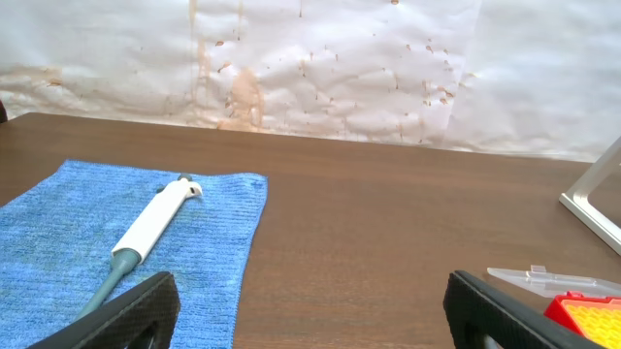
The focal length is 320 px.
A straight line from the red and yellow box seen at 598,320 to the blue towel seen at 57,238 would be 48.9 cm long.
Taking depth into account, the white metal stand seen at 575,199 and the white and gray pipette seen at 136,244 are 59.4 cm apart.
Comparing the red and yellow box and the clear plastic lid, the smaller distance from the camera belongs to the red and yellow box.
